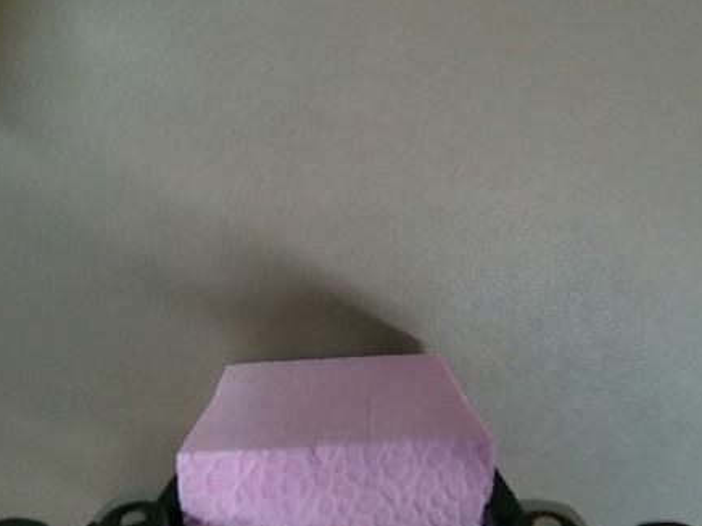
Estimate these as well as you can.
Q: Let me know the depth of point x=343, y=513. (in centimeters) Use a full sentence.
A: Along the camera's viewing axis, point x=343, y=513 is 12.0 centimeters out.
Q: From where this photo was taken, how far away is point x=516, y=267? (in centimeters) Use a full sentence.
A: The camera sees point x=516, y=267 at a depth of 18.4 centimeters.
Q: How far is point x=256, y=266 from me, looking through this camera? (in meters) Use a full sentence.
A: Point x=256, y=266 is at a depth of 0.176 meters.
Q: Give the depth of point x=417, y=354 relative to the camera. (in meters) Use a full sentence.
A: The range from the camera to point x=417, y=354 is 0.184 meters.
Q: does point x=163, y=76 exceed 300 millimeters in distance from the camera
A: nope
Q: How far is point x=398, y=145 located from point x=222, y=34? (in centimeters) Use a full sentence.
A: distance from point x=398, y=145 to point x=222, y=34 is roughly 5.6 centimeters
